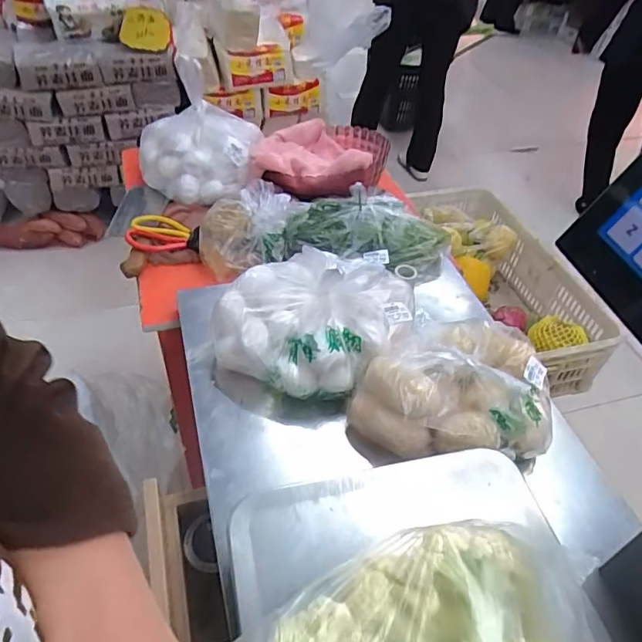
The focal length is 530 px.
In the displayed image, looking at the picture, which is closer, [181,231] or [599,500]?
[599,500]

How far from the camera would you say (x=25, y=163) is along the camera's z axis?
2073mm

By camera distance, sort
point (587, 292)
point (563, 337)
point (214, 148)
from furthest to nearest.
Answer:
1. point (587, 292)
2. point (563, 337)
3. point (214, 148)

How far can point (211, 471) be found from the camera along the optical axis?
1.990 feet

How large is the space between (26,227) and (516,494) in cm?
235.3

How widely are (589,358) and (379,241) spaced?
1.966ft

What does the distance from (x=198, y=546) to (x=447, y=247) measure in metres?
0.618

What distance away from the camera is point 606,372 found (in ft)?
6.212

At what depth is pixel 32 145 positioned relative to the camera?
6.568 ft

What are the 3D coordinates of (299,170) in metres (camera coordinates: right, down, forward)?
(-0.040, -0.276, 0.970)

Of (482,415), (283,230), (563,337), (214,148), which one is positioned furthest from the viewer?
(563,337)

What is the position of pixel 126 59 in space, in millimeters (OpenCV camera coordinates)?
(-705, -949, 1919)

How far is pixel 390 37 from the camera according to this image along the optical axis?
2565 millimetres

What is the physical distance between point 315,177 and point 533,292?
2.598 feet

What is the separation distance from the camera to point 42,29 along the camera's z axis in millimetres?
2010

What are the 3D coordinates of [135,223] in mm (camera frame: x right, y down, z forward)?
(-331, -174, 943)

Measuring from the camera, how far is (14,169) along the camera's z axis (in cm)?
209.2

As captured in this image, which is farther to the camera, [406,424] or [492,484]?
[406,424]

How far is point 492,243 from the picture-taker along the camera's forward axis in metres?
1.417

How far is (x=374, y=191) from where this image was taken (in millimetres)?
941

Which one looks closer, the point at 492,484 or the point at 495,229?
the point at 492,484

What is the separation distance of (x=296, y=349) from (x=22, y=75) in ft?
6.217

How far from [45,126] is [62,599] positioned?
214.8 centimetres
